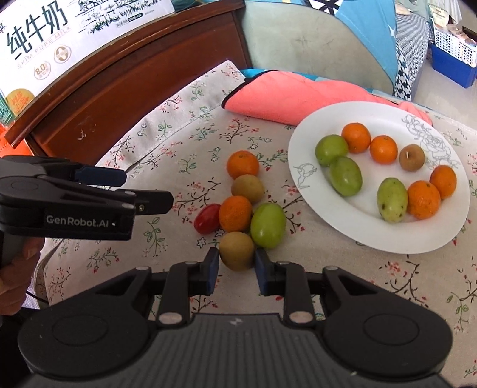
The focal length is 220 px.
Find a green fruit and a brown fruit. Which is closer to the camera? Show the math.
Green fruit: pixel (267, 225), depth ≈ 16.2 cm
Brown fruit: pixel (247, 189), depth ≈ 19.3 cm
Comparison: 16.2 < 19.3
Closer to the camera: green fruit
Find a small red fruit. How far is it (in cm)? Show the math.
Location: (207, 218)
Endpoints: (205, 234), (207, 205)
Span in the image = √((207 - 205)² + (234 - 205)²) = 29 px
Physical span ≈ 2.6 cm
Depth = focal length × physical span / span in the image = 220 × 2.6 / 29 = 19.7 cm
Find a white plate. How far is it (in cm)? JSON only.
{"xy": [373, 230], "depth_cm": 14.6}
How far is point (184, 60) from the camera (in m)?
0.336
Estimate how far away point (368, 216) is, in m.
0.155
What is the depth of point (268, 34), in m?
0.362
